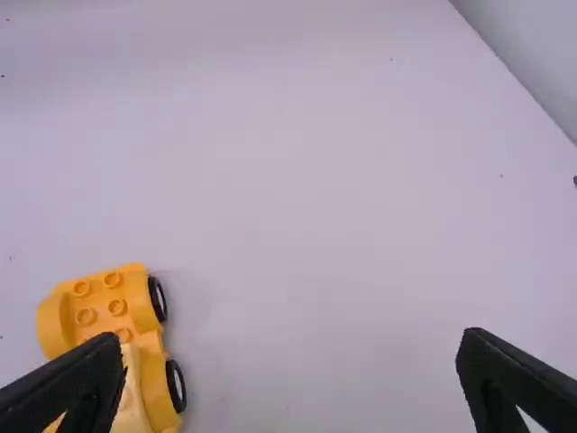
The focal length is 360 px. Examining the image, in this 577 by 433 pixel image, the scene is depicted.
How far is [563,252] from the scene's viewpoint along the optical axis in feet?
0.84

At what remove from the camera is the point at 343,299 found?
226 millimetres

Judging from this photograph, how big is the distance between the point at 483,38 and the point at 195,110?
329 millimetres

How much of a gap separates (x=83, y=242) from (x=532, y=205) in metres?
0.33

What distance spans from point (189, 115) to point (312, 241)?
14.1 centimetres

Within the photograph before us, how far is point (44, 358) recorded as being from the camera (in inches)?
7.69

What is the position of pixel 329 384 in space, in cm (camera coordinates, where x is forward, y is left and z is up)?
(20.3, -2.3, -9.5)

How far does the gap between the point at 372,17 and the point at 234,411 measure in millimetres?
372

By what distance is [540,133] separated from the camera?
0.31m

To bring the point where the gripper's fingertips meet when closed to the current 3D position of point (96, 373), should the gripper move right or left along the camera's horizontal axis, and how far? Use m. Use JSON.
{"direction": "left", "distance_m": 0.047}

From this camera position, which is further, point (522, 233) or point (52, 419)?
point (522, 233)

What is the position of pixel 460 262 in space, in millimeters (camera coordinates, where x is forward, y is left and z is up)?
(246, -119, -29)

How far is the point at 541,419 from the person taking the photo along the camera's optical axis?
0.212ft

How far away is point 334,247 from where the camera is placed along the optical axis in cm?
24.2

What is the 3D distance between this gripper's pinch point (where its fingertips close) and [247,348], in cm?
12.3

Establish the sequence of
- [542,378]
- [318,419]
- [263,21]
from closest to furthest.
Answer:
1. [542,378]
2. [318,419]
3. [263,21]

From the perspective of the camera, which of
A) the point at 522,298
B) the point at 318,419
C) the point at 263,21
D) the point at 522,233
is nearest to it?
the point at 318,419

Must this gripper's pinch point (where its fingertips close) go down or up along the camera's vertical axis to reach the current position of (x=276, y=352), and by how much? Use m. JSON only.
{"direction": "down", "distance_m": 0.043}

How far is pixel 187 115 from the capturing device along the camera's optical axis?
0.918 feet

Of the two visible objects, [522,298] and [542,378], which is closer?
[542,378]

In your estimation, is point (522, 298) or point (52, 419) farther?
point (522, 298)

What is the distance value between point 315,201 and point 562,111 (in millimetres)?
268

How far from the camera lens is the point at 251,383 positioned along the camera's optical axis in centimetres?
20.0

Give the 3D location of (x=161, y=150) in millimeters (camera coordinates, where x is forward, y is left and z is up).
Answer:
(263, 95, 53)

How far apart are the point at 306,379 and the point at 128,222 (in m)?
0.15

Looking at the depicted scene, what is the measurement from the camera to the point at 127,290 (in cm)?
18.7

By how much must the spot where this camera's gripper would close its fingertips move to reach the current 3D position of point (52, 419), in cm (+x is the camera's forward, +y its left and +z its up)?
(-2.6, 4.7, -0.4)
